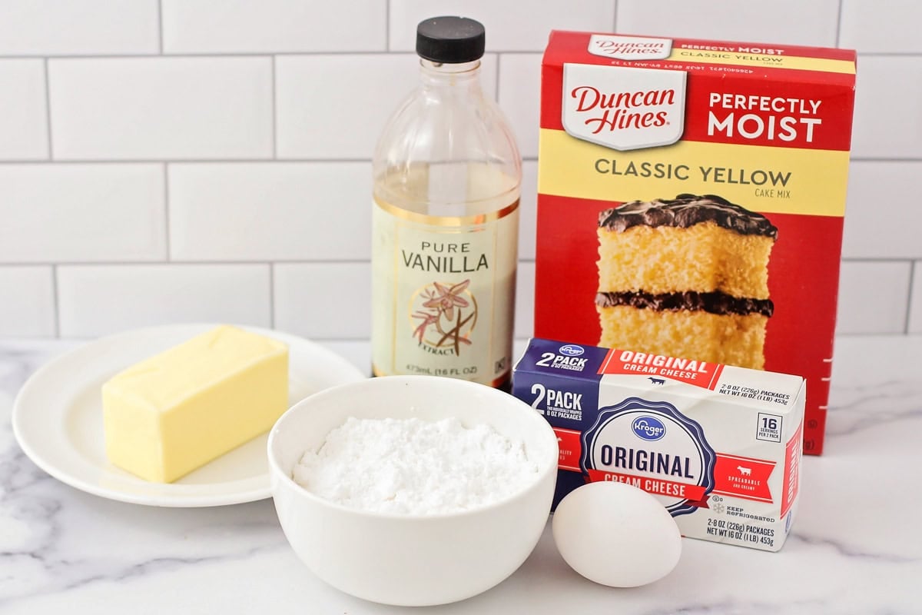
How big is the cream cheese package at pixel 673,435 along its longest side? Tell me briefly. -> That's around 13.2 centimetres.
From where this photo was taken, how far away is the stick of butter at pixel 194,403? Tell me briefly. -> That's 78.4 centimetres.
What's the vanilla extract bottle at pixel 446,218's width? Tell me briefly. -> About 6.6 centimetres.
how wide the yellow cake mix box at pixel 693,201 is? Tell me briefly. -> Somewhere near 15.8 centimetres.
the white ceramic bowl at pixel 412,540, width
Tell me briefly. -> 11.2 centimetres
